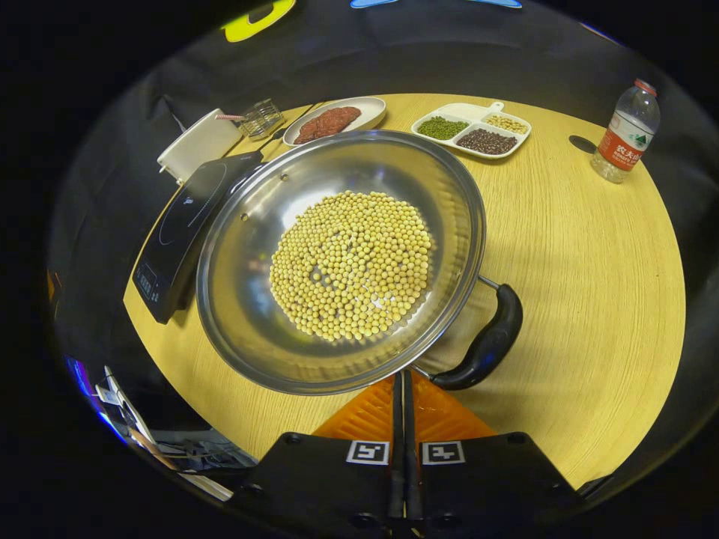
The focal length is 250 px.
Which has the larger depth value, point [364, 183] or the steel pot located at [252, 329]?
Point [364, 183], by depth.
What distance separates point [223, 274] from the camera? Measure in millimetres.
Approximately 227 mm.
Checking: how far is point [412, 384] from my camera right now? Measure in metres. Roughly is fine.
It's roughly 0.11 m from the lens.
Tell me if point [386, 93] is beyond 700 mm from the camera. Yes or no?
No
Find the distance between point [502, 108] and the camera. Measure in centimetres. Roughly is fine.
It's roughly 27 cm from the lens.
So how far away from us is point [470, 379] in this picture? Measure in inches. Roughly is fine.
About 5 in.
